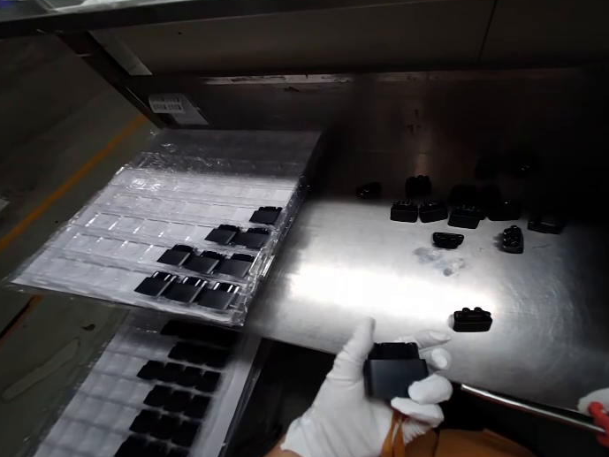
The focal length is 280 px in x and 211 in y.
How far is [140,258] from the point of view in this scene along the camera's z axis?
558 mm

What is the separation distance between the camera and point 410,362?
22.5cm

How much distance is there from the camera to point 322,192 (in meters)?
0.675

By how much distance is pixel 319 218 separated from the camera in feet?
2.000

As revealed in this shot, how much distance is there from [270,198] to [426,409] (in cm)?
45.7

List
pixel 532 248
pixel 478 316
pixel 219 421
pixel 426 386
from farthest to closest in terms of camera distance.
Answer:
pixel 219 421, pixel 532 248, pixel 478 316, pixel 426 386

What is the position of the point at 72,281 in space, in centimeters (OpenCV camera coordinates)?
(-40.5, 12.4, 56.3)

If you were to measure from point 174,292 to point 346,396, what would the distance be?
34.3 cm

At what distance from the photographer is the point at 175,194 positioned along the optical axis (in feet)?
2.093

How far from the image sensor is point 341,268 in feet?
1.662

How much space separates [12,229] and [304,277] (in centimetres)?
269.8

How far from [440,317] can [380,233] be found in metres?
0.218

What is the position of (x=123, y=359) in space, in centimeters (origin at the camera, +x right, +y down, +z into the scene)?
(-50.4, 49.3, 87.9)

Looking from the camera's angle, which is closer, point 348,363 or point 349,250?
point 348,363

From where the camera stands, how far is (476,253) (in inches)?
18.02

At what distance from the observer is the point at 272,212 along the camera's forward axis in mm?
517

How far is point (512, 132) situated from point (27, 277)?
1.039 metres

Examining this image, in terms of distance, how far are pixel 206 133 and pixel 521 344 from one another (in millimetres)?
875

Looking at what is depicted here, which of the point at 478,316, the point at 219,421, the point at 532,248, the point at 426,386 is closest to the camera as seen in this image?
the point at 426,386

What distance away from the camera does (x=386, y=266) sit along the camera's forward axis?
48.4cm

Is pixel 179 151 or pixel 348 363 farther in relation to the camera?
pixel 179 151

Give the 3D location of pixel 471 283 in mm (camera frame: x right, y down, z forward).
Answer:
(276, 120, 429)

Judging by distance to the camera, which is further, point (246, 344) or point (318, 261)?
point (246, 344)
